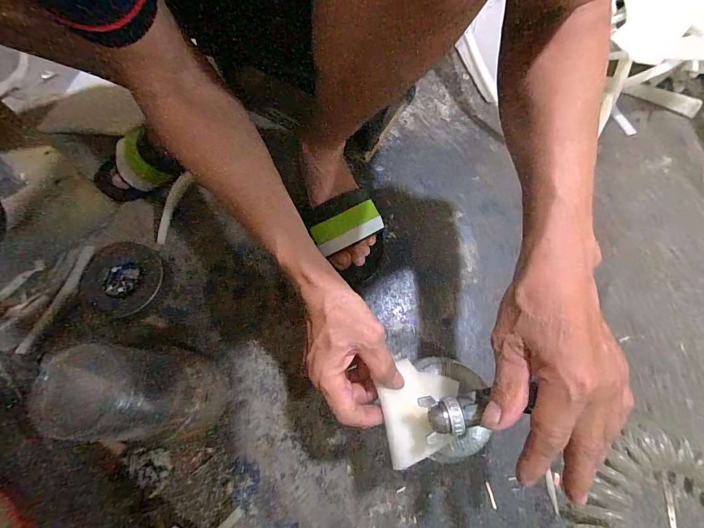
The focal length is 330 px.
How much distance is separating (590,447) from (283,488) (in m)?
0.333

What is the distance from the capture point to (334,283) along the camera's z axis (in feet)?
0.958

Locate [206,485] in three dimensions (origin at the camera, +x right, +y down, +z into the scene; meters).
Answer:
(-0.174, 0.264, 0.396)

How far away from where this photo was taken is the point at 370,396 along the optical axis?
0.316 metres

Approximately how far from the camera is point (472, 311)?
0.478 metres

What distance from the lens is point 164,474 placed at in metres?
0.390

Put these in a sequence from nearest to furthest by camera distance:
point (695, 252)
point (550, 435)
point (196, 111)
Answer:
point (550, 435)
point (196, 111)
point (695, 252)

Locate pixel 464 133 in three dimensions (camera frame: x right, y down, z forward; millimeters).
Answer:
(203, -236, 601)

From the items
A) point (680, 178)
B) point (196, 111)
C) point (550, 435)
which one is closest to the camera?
point (550, 435)

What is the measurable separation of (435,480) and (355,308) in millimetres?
265

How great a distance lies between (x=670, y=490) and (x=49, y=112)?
1106 mm

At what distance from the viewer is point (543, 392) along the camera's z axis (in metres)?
0.204

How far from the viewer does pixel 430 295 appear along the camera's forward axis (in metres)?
0.489

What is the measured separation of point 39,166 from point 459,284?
64.4cm

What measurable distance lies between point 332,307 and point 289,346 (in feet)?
0.667

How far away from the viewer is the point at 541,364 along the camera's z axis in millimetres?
206

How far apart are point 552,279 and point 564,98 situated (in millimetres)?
140

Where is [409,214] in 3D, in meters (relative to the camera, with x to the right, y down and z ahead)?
(0.094, -0.081, 0.541)

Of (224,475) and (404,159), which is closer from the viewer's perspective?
(224,475)

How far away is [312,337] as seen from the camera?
28.7 centimetres

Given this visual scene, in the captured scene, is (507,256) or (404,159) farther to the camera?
(404,159)

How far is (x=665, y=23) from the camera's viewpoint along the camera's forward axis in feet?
2.003

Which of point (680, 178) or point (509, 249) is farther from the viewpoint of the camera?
point (680, 178)
